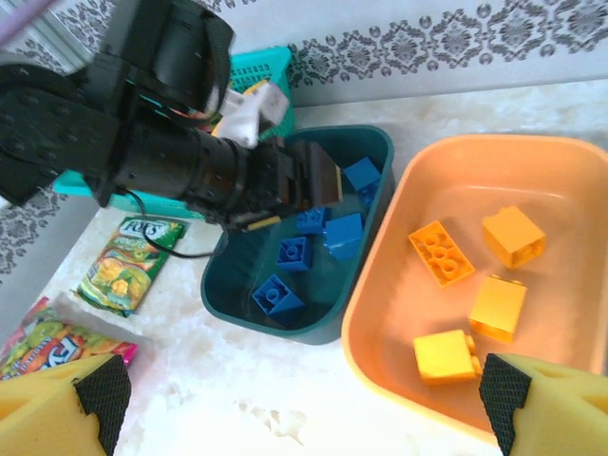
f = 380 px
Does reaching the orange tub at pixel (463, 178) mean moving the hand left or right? Pretty sure it's right.
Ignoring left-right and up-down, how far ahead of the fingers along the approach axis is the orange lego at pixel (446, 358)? About 14.1 centimetres, forward only.
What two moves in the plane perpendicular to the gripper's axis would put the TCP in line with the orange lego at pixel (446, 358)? Move 10.7 centimetres right and 13.4 centimetres down.
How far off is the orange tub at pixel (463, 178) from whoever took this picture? The depth is 37.6 centimetres.
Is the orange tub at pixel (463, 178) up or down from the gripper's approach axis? Move the gripper down.
